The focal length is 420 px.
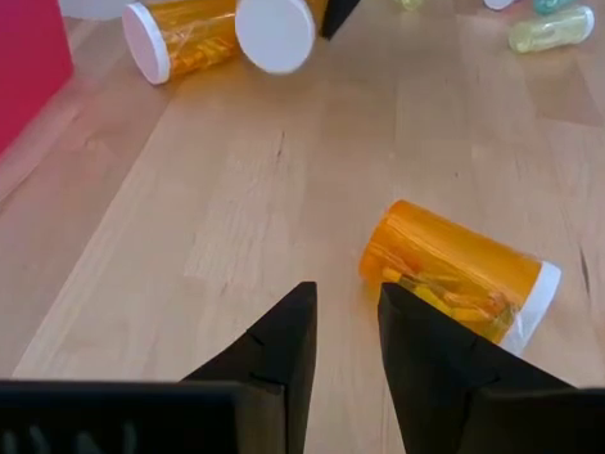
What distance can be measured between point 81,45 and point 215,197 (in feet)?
0.530

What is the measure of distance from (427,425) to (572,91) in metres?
0.294

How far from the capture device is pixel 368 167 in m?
0.225

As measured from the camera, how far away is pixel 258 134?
0.235 m

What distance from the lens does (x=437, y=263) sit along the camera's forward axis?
0.158 metres

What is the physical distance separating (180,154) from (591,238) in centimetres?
21.5

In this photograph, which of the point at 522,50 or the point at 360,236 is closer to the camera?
the point at 360,236

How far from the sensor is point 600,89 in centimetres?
28.5

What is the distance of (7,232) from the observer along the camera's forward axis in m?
0.186

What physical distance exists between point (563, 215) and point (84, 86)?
11.03 inches

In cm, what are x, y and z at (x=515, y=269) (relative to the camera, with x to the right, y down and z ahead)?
(7.7, 1.5, 14.7)

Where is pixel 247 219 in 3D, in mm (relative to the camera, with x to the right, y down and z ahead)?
(-26, -4, 199)

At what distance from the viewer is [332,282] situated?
0.181 metres

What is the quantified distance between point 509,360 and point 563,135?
240mm

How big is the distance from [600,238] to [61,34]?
1.016 ft

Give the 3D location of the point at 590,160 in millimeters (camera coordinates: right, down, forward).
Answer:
(170, -39, 240)

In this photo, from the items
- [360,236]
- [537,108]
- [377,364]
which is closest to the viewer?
[377,364]

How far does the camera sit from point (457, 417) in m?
0.061

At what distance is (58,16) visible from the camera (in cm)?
23.1

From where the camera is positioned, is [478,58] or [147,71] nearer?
[147,71]

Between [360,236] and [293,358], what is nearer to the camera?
[293,358]

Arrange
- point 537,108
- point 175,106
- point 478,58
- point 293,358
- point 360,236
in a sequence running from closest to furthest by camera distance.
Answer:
point 293,358 → point 360,236 → point 175,106 → point 537,108 → point 478,58

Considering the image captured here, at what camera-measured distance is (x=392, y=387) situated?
0.092m
